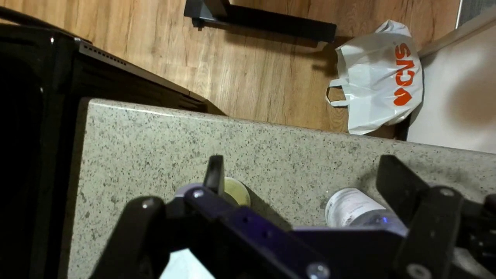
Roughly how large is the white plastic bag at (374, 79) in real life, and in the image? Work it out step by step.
True span ≈ 34.9 cm
Endpoints: (353, 38), (397, 122)
Span in the image = sqrt((397 - 353)^2 + (122 - 38)^2) = 95 px
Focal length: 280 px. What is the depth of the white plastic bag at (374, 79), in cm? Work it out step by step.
Depth = focal length * true span / span in the image = 280 * 34.9 / 95 = 102.9 cm
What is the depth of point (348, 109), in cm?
127.4
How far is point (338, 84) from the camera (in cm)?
124.1
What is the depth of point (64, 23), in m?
1.415
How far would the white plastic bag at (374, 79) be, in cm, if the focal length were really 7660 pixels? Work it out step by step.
Depth = focal length * true span / span in the image = 7660 * 34.9 / 95 = 2814.0 cm
